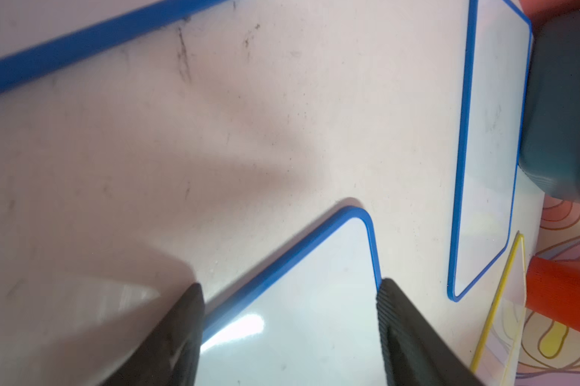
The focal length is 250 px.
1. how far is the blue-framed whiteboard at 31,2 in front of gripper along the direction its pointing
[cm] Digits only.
0.9
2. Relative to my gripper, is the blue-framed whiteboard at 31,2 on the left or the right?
left
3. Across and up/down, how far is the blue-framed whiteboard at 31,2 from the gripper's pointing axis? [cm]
6.2 left, 9.2 up
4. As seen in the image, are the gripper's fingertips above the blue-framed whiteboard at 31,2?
no
